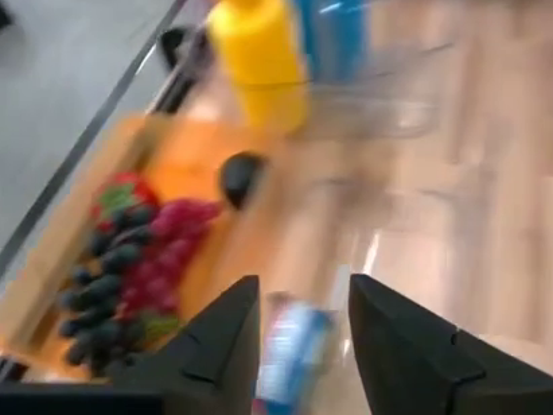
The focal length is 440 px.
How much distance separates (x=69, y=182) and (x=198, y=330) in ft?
6.23

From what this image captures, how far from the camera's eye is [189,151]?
0.47 meters

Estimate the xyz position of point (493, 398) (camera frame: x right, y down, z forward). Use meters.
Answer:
(0.026, 0.023, 0.052)

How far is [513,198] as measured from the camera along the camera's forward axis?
14.97 inches

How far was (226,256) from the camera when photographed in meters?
0.41

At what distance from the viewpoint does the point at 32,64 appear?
92.72 inches

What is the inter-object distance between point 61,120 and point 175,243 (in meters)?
1.92

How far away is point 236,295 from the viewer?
91 millimetres

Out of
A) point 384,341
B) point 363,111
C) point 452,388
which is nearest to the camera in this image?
point 452,388

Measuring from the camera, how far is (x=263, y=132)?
39.4 cm

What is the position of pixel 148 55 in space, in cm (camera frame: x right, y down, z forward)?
(-63.6, -75.1, 215.4)

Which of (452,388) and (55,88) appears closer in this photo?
(452,388)

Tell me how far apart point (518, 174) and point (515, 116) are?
2.78 inches

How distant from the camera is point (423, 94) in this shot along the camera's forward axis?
468 mm

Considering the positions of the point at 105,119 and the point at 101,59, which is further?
the point at 101,59

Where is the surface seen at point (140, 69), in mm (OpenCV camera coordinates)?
(-660, -668, 2102)

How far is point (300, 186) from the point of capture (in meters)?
0.43

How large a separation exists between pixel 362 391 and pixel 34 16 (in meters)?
3.11

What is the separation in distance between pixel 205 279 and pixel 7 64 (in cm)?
262.8

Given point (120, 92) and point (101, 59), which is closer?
point (120, 92)

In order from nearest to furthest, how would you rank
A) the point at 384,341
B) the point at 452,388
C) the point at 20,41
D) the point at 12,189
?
1. the point at 452,388
2. the point at 384,341
3. the point at 12,189
4. the point at 20,41

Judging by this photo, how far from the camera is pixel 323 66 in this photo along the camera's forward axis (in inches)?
16.93

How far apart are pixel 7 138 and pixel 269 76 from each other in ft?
6.79
